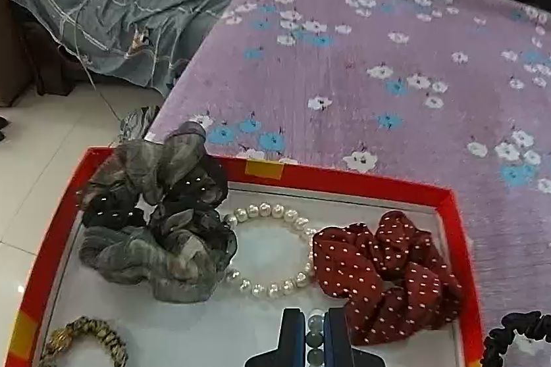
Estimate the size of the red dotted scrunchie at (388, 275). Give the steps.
Real size ≈ 6.8 cm
Opposite edges: (371, 228), (407, 337)
Apparent size = √((407 - 371)² + (337 - 228)²) = 115 px
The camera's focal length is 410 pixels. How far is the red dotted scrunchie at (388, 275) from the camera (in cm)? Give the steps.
Depth = focal length · real size / apparent size = 410 · 6.8 / 115 = 24.2 cm
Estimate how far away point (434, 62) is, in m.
0.431
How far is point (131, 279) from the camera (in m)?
0.194
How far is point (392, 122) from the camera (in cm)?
35.8
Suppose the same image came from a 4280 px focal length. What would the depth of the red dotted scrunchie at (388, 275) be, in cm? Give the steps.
Depth = focal length · real size / apparent size = 4280 · 6.8 / 115 = 253.1 cm
